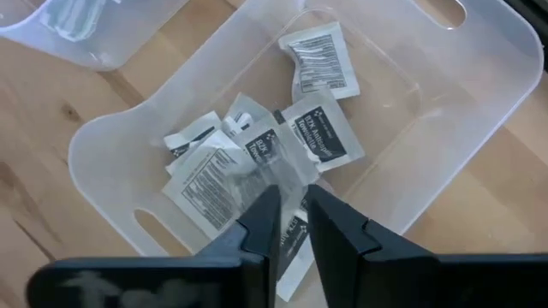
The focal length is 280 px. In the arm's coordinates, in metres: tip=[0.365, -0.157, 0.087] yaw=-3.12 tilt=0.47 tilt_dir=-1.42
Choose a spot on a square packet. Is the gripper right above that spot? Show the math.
Square packet: at (278, 167)
Spot straight below the gripper: (296, 193)
Error right in the image ≈ -0.011 m
Error up in the image ≈ 0.015 m
Image right, in the arm's axes = (cos(yaw), sin(yaw)) = (cos(-3.12), sin(-3.12)) = (-1.000, -0.022)
Image up, in the arm's axes = (-sin(yaw), cos(yaw)) = (0.022, -1.000)
Move = error right * image right + error up * image up = -0.011 * (-1.000, -0.022) + 0.015 * (0.022, -1.000) = (0.011, -0.015) m
Goal = tip + move = (0.365, -0.157) + (0.011, -0.015) = (0.376, -0.172) m
Distance to move = sqrt(0.011^2 + (-0.015)^2) = 0.019 m
Lined up (within 0.02 m)? 0.019 < 0.02, so yes
